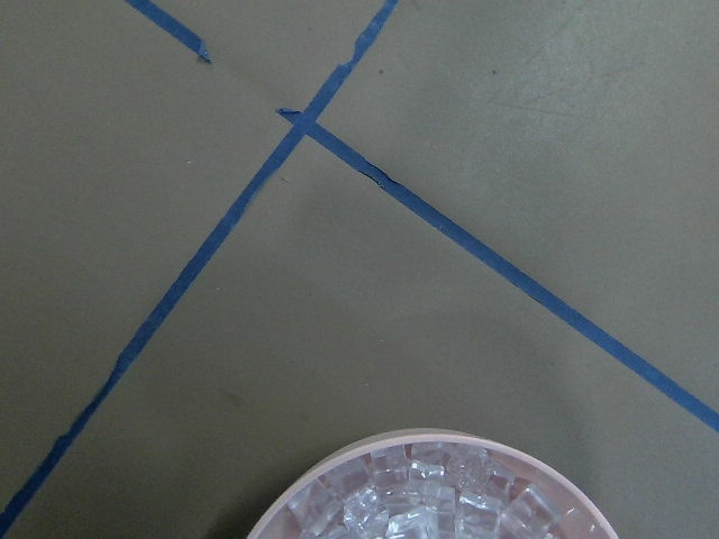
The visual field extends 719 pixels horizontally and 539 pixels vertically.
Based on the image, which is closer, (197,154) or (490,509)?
(490,509)

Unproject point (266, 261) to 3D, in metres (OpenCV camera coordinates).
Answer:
(-0.062, -0.004, 0.340)

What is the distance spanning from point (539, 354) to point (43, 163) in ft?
1.142

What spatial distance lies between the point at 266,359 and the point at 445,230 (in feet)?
0.474

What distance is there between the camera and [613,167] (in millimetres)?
345

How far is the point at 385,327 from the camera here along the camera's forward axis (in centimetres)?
34.1

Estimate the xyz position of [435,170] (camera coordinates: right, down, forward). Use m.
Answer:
(0.049, -0.065, 0.343)

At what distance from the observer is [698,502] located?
341mm

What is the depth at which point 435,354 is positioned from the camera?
1.117 ft

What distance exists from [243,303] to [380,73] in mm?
177

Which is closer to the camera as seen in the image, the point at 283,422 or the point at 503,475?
the point at 503,475

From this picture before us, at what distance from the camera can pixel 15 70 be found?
33.9 cm

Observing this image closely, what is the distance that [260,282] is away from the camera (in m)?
0.340

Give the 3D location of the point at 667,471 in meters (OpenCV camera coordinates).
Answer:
(0.203, 0.134, 0.342)

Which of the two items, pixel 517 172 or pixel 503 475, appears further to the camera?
pixel 517 172

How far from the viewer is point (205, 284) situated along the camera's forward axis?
33.9 centimetres

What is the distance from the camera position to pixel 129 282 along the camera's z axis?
0.338m

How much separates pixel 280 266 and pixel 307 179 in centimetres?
6.0

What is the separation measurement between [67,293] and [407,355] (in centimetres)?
22.4

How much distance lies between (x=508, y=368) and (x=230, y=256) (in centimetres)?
19.6

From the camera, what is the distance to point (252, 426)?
0.338 metres
